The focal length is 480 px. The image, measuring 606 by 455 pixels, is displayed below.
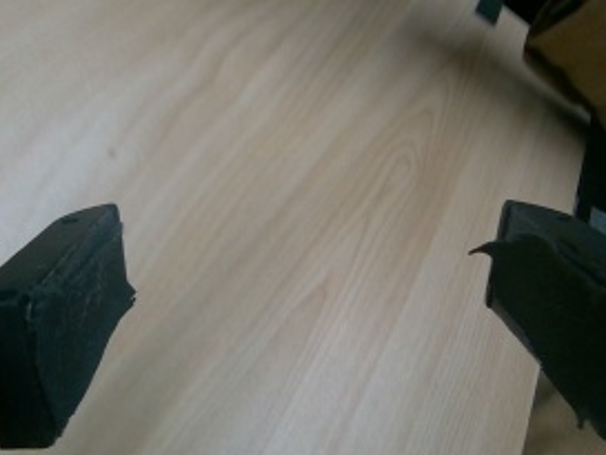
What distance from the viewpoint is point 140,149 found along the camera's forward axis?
0.215 m

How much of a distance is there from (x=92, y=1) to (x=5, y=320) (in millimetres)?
234

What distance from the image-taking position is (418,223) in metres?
0.265

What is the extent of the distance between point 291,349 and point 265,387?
0.020 metres

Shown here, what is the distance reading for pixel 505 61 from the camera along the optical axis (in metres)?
0.386

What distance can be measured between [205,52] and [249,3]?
58mm

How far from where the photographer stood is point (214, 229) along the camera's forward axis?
21.2cm

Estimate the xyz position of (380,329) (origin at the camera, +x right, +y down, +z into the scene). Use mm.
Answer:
(36, 47, 224)

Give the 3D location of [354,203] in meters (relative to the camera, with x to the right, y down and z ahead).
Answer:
(0.026, -0.013, 0.252)

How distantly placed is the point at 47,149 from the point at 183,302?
3.42 inches

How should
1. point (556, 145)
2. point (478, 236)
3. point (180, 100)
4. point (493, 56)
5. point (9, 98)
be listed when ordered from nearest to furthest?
point (9, 98) → point (180, 100) → point (478, 236) → point (556, 145) → point (493, 56)

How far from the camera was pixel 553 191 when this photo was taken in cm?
33.1

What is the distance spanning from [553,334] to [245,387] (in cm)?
12.6

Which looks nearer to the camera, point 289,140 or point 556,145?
point 289,140

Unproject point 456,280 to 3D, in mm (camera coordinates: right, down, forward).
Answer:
(80, 28, 258)

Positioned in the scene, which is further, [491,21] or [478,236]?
[491,21]

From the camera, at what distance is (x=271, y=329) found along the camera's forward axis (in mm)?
201

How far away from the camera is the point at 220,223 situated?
0.704ft

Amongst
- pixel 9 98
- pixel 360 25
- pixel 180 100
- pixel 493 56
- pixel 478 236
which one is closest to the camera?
pixel 9 98

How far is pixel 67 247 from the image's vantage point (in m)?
0.081

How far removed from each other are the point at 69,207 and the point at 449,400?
0.612ft

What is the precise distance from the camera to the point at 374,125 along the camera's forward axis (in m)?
0.287
